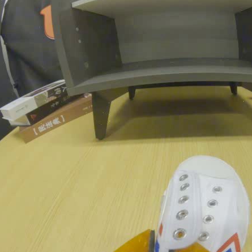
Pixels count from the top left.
closer to camera (the wooden table at column 44, row 201 vs the dark grey shoe cabinet at column 180, row 38): The wooden table.
range to point column 104, row 234: 16.9 cm.
point column 228, row 76 observed depth: 22.9 cm.
camera-nearest of point column 227, row 123 and point column 204, row 77: Point column 204, row 77.
point column 228, row 143 vs point column 143, row 225 farther: Point column 228, row 143.
viewer distance to point column 133, row 25: 48.2 cm.
Euclidean distance point column 204, row 77 to point column 228, row 143: 13.4 cm.
d(point column 133, row 25, the wooden table at column 44, row 201): 55.0 cm.
